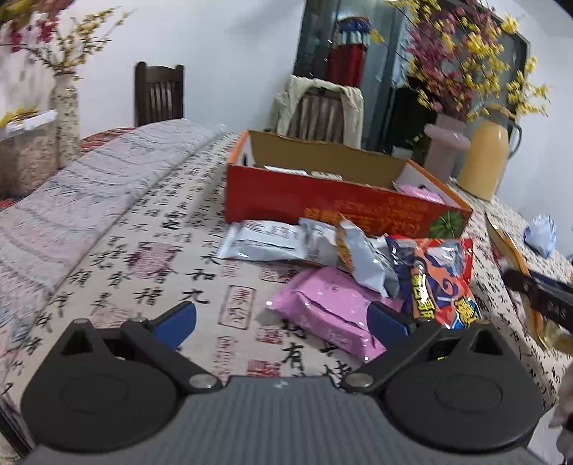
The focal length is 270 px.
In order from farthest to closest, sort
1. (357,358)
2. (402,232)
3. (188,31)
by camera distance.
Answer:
(188,31)
(402,232)
(357,358)

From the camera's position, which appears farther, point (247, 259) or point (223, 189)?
point (223, 189)

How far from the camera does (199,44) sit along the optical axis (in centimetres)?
121.3

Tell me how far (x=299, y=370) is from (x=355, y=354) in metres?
0.041

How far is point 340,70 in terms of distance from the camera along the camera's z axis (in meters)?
1.326

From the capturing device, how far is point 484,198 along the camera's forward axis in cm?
65.3

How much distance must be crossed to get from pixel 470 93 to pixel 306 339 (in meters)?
0.782

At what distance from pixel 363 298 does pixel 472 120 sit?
0.735 meters

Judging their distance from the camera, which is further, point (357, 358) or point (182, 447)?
point (357, 358)

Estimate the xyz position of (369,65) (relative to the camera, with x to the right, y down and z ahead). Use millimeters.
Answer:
(742, -1463, 1846)

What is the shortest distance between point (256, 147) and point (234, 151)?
17.0 centimetres

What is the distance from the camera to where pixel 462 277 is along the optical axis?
0.202 metres

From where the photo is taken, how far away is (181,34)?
0.949 meters

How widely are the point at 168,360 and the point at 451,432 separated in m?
0.072

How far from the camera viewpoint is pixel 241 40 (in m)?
1.512

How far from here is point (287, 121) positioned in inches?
53.86

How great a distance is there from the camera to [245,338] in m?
0.177

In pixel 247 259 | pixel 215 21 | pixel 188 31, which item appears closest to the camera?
pixel 247 259

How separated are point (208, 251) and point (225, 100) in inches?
71.43

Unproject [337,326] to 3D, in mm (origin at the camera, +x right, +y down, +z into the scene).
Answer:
(38, 61, 175)

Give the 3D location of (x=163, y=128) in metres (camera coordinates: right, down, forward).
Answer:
(-0.301, -0.276, 0.589)

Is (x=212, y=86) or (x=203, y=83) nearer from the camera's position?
(x=203, y=83)

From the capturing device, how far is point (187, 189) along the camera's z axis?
0.364 m
